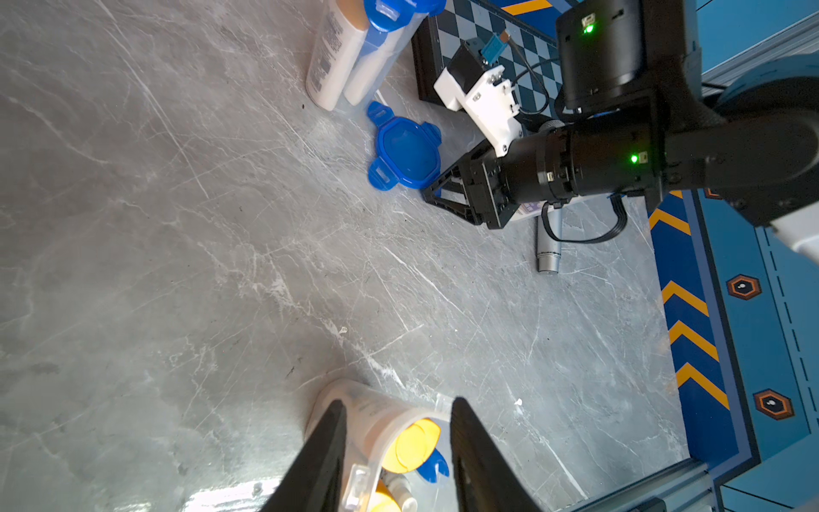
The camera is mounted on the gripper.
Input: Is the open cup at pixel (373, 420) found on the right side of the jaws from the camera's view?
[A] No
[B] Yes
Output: [A] No
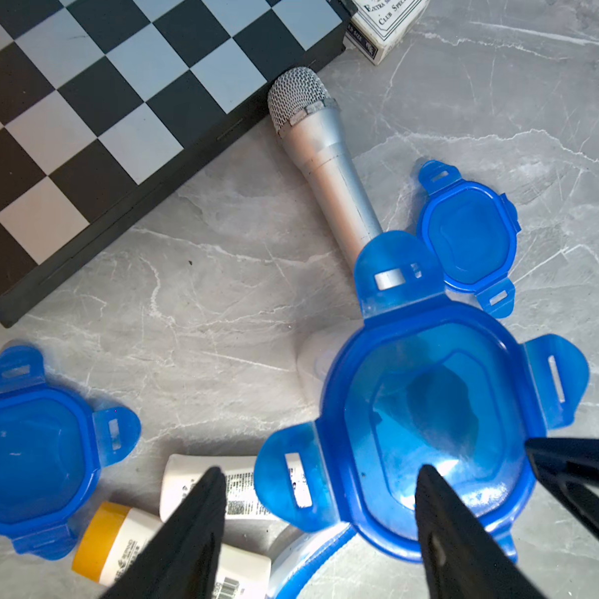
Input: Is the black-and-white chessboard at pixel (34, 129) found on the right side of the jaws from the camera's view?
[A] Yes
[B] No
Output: [B] No
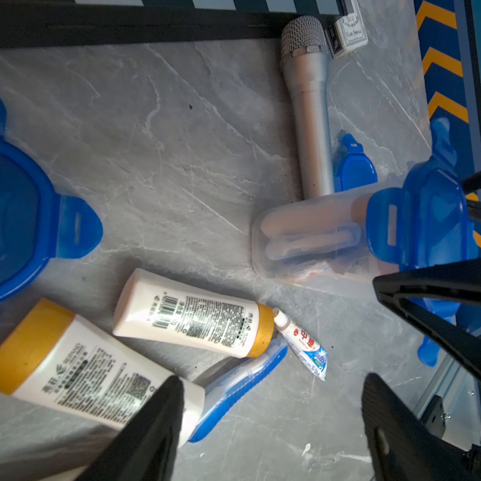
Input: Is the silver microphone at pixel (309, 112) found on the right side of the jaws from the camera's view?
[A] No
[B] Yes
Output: [B] Yes
